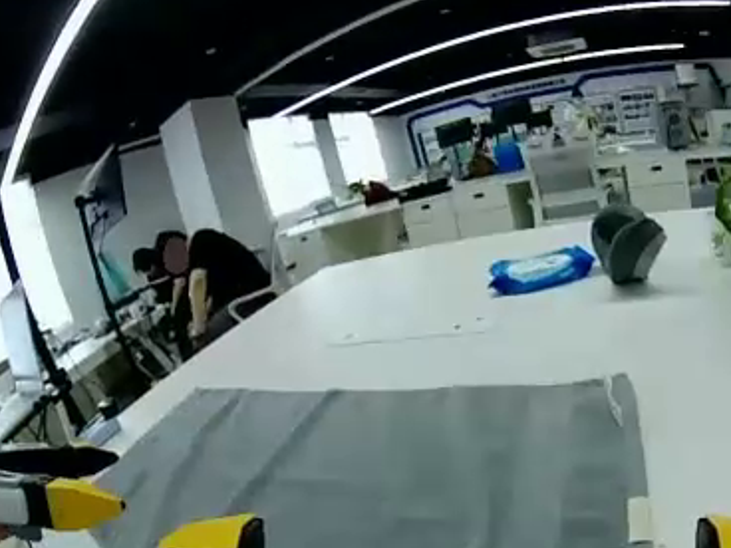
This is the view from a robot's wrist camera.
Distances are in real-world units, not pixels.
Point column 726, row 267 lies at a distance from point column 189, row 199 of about 198.1 inches.
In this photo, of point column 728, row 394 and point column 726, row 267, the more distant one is point column 726, row 267.
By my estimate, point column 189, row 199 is 183.2 inches from the camera.
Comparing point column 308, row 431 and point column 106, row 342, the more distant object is point column 106, row 342.
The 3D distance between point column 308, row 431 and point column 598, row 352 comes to 13.3 inches.
